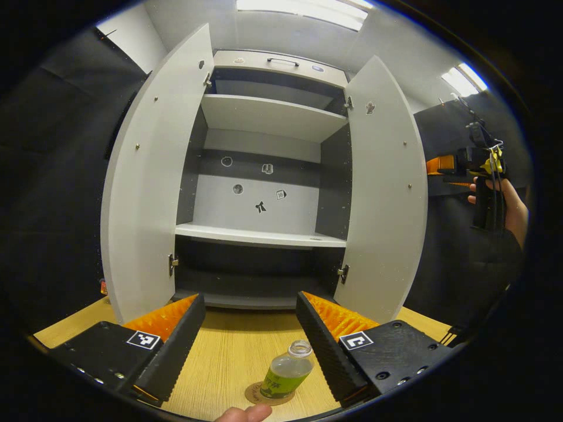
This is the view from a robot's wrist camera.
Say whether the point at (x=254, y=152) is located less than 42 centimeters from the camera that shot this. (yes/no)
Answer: No
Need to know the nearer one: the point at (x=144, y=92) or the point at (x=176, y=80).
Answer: point at (x=144, y=92)
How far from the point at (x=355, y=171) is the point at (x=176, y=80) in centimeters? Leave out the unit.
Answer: 49.7
